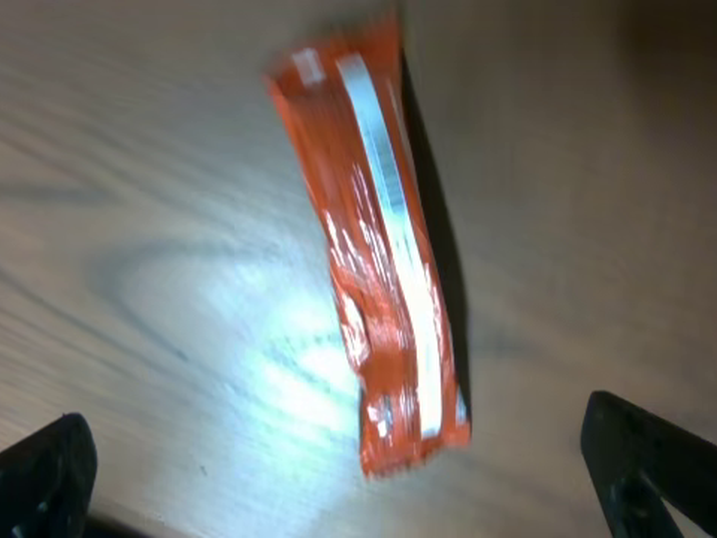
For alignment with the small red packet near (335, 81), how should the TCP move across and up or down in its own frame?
You'd move 3 millimetres right and 60 millimetres up.

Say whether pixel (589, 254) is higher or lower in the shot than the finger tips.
In the shot, pixel (589, 254) appears higher than the finger tips.

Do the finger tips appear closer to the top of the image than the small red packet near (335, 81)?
No.

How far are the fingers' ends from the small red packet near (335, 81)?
124 millimetres away.

